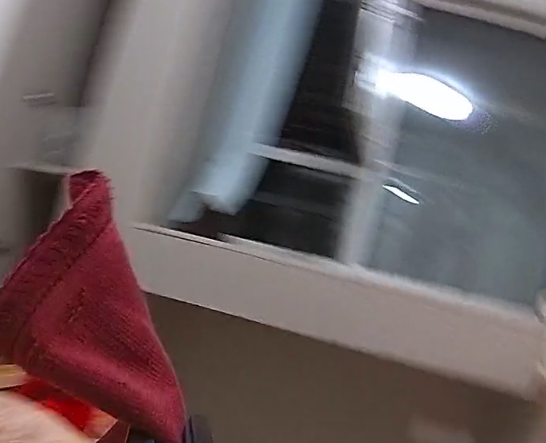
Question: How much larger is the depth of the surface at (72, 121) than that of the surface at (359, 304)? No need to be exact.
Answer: 0.5 meters

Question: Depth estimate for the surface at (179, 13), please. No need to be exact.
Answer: 2.0 meters

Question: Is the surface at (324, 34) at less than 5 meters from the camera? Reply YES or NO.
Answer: YES

